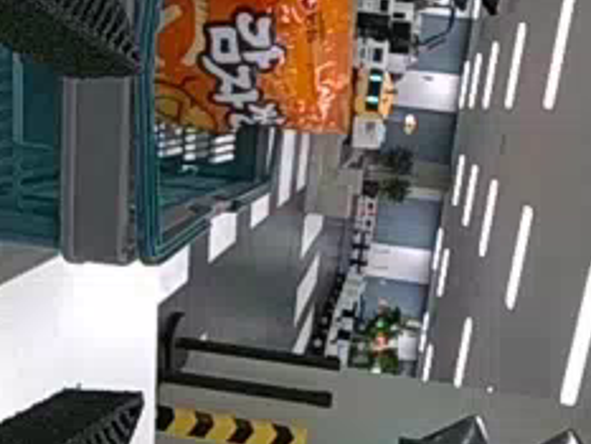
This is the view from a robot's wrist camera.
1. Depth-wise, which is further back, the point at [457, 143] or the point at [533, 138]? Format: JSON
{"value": "point at [457, 143]"}
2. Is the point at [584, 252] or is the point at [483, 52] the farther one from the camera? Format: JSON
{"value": "point at [483, 52]"}
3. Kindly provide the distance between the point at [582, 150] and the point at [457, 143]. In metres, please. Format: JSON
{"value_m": 6.2}
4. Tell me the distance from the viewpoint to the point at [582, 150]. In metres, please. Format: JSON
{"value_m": 4.7}
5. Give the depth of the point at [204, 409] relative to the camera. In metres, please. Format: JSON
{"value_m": 2.7}
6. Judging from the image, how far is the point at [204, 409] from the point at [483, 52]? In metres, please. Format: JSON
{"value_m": 9.2}
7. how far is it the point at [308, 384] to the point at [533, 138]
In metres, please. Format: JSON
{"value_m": 4.8}
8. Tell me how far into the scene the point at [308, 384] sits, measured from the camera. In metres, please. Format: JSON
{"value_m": 3.1}
